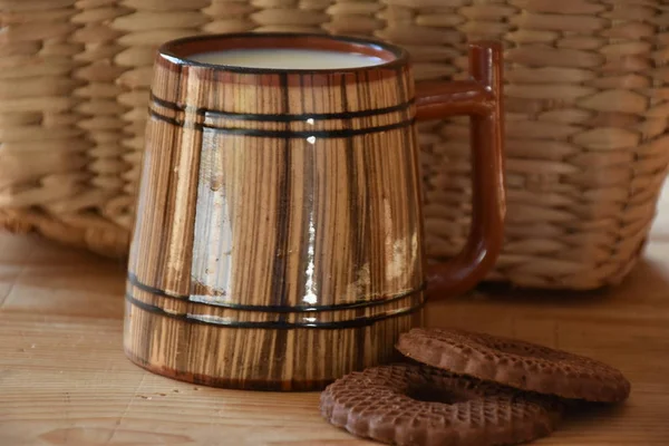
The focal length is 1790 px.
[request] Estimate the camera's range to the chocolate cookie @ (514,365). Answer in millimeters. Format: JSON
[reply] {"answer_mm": 511}
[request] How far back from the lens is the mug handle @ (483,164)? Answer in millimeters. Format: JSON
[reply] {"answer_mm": 578}
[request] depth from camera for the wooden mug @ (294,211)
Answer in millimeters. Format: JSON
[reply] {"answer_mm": 526}
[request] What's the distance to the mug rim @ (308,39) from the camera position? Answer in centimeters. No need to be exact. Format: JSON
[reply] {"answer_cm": 57}
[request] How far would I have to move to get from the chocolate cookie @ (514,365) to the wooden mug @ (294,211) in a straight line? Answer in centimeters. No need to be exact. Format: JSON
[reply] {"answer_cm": 8}
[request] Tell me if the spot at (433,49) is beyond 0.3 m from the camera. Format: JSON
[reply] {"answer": true}
